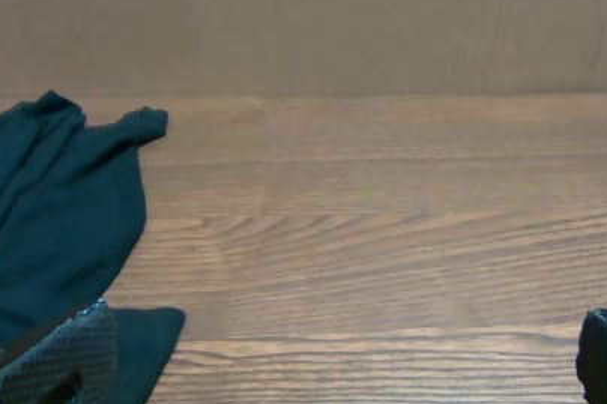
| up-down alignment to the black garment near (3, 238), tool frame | down 140 millimetres |
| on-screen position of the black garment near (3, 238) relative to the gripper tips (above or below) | above |
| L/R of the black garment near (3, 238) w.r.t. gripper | left |
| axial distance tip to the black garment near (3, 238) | 222 millimetres |
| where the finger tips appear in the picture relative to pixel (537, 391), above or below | above |
